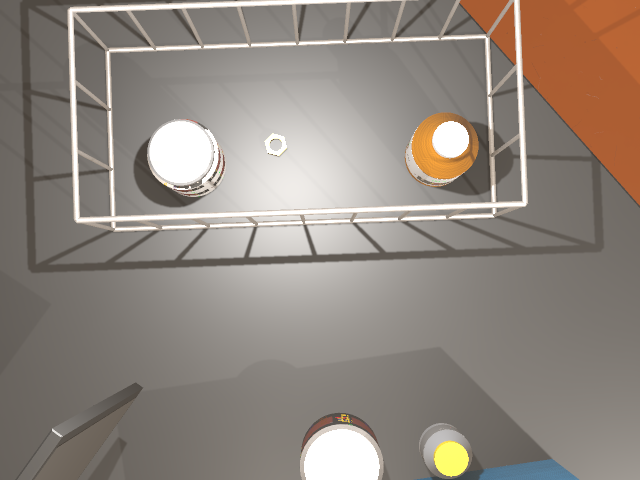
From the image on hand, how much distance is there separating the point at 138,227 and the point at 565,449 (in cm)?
46.2

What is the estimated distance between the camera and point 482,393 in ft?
4.18

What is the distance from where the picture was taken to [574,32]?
81.54 inches

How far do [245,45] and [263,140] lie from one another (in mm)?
93

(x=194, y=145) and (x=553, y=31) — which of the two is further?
(x=553, y=31)

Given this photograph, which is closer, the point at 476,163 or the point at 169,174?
the point at 169,174

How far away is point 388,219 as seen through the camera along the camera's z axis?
50.11 inches

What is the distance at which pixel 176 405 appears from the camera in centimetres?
127.3

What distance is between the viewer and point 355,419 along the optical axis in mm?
1233

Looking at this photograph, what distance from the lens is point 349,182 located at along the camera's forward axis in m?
1.28

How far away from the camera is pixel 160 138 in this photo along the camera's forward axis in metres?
1.16

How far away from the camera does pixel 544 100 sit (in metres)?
1.28

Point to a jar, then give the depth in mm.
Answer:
(186,157), 1154 mm

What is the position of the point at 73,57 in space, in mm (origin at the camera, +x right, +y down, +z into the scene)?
(-202, -150, 1086)

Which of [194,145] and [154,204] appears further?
[154,204]

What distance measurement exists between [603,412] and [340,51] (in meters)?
0.43

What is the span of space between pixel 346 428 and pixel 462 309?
188mm

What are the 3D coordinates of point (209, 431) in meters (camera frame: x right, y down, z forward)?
(-0.106, 0.184, 1.273)
